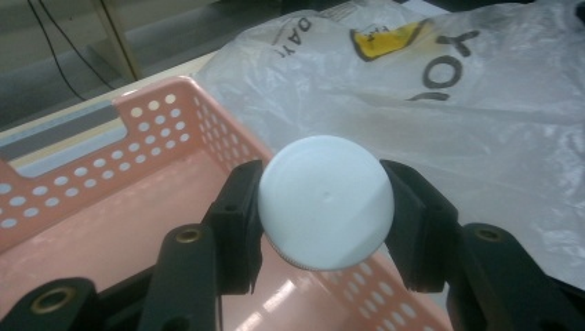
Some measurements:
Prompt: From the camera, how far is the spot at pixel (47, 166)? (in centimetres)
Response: It's about 23 centimetres away.

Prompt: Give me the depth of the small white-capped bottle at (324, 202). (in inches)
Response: Depth: 3 inches.

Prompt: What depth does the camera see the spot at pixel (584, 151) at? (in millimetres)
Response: Approximately 326 millimetres.

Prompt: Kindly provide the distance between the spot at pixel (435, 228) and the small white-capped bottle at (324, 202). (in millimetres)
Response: Straight line: 26 millimetres.

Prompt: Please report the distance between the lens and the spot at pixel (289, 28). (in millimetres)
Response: I'd say 326 millimetres.

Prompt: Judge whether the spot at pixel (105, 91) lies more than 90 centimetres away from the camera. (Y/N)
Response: Y.

